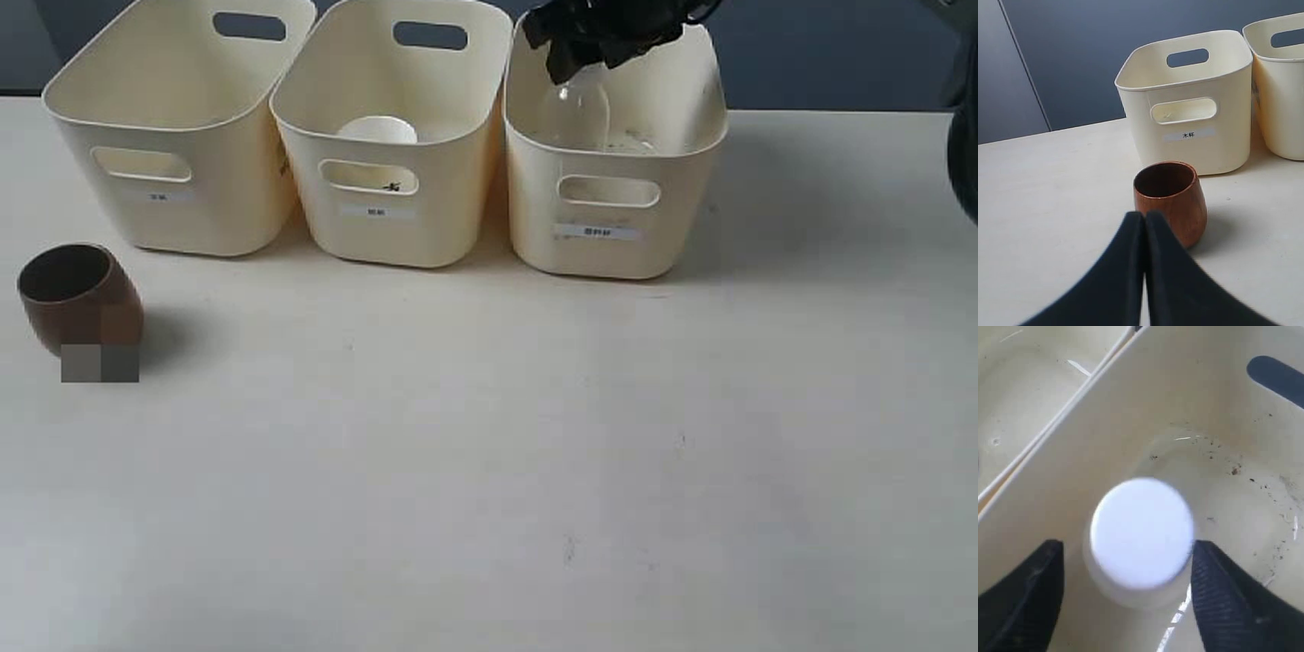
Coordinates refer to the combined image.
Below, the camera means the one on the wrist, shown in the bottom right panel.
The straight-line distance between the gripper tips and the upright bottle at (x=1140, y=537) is 0.4 inches.
